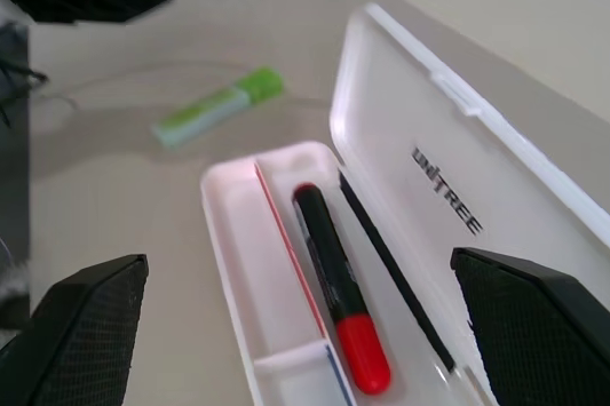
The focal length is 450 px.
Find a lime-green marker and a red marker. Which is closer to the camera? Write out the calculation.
Lime-green marker: pixel (261, 86), depth: about 35.7 cm
Red marker: pixel (345, 301), depth: about 21.7 cm
Compare the depths: 21.7 < 35.7
Closer: red marker
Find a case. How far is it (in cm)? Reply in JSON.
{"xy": [444, 175], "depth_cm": 19.7}
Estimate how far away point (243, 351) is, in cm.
21.3
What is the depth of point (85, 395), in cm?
6.8
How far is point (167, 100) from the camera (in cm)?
36.8
